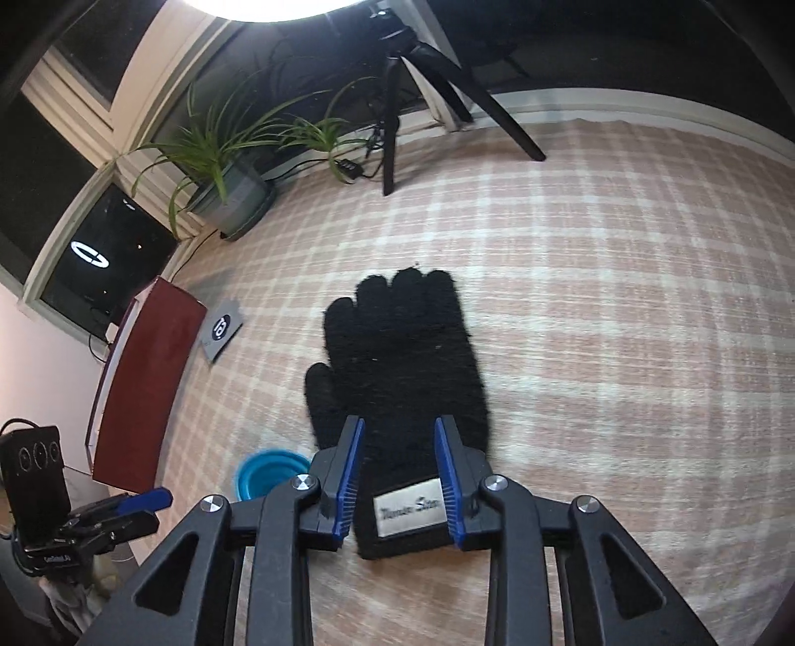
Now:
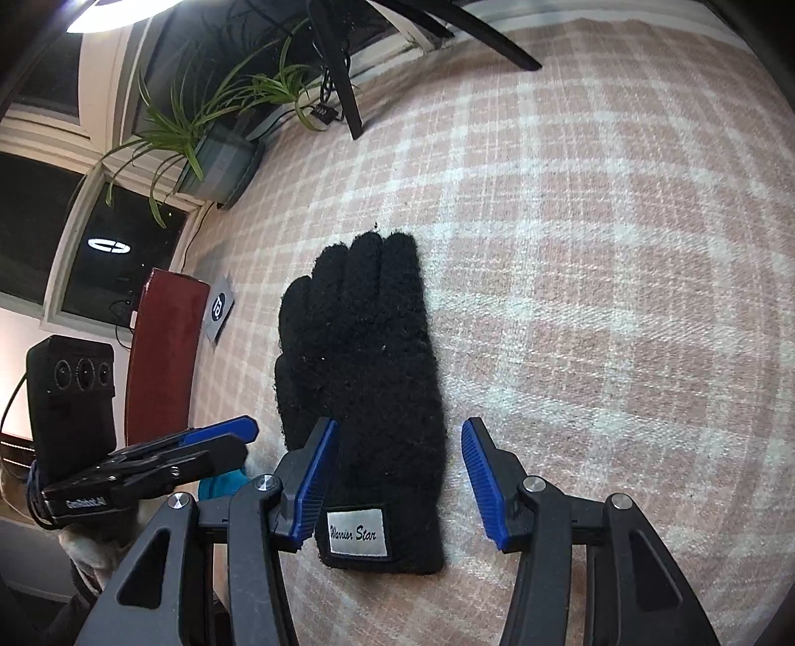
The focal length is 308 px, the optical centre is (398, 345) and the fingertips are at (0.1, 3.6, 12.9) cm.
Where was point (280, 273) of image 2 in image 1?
[305, 298]
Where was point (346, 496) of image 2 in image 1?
[402, 474]
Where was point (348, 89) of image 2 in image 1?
[391, 149]
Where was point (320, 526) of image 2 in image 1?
[359, 519]
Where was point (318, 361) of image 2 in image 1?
[368, 362]
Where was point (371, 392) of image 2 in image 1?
[427, 384]
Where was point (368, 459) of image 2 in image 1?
[426, 437]
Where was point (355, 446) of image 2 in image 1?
[411, 428]
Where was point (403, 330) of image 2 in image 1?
[454, 335]
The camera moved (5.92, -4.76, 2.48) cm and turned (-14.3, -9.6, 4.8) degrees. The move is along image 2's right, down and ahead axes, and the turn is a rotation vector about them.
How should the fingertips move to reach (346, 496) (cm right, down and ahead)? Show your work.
Match in image 1: (402, 474)
Lens distortion: noticeable, but triangulation still works here
Without the rotation = (402, 474) rotated by (14.3, 9.6, -4.8) degrees = (460, 389)
Shift in x = 460 − 346 = 114 px
Pixels from centre = 460 − 398 = 62 px
Depth = (focal length × move right − pixels from centre × move ahead) / shift = (308 × 5.92 − 62 × 2.48) / 114 = (1823.36 − 153.76) / 114 = 1669.6 / 114 = 14.6 cm
Right of the camera ≈ -2.7 cm
Down from the camera ≈ 7.9 cm
Offset = (right, down, depth) − fingertips = (-2.7, 7.9, 14.6) − (0.1, 3.6, 12.9) = (-2.8, 4.3, 1.7) cm
If I closed now, would that point be between the fingertips? no
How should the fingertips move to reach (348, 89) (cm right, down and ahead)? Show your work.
Match in image 1: (391, 149)
Lens distortion: too large to triangulate
Depth by eye ≈ 19.1 cm
Right of the camera ≈ -4.3 cm
Down from the camera ≈ -21.7 cm
Offset = (right, down, depth) − fingertips = (-4.3, -21.7, 19.1) − (0.1, 3.6, 12.9) = (-4.4, -25.3, 6.2) cm
If I closed now, would that point be between the fingertips? no
